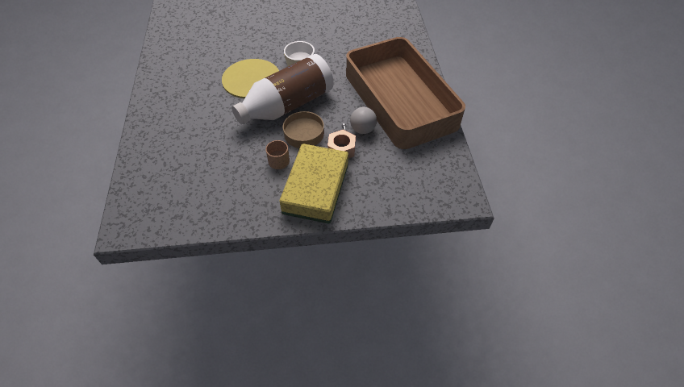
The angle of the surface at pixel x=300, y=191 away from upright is 90°.
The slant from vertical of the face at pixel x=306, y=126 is 90°.
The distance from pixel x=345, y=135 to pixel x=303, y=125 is 7.5 cm.
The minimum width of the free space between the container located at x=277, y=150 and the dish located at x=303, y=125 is 1.8 cm.
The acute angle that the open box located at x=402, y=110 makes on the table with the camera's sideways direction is 65°.
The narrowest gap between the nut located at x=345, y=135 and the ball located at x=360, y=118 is 1.3 cm.
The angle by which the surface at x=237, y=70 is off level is 0°.
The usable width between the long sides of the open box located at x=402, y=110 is 10.4 cm.
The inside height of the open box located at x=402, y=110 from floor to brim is 3.6 cm.
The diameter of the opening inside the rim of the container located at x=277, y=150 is 2.9 cm.
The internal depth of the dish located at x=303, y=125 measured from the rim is 1.3 cm.
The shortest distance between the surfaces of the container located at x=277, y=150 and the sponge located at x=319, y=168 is 1.6 cm.
